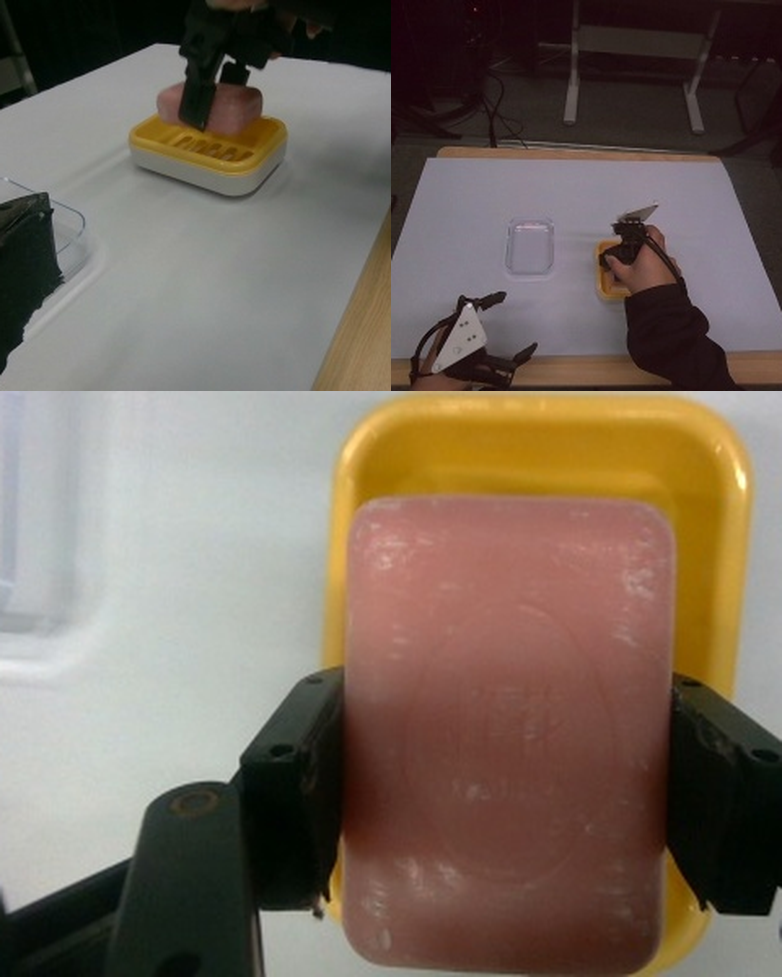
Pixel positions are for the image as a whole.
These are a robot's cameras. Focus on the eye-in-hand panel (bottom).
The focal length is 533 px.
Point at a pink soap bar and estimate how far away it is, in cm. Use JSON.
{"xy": [509, 734], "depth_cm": 7.4}
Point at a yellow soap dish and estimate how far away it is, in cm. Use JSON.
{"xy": [536, 453], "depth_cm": 12.6}
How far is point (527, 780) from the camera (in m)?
0.074
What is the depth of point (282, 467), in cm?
16.0
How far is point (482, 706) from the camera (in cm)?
7.4
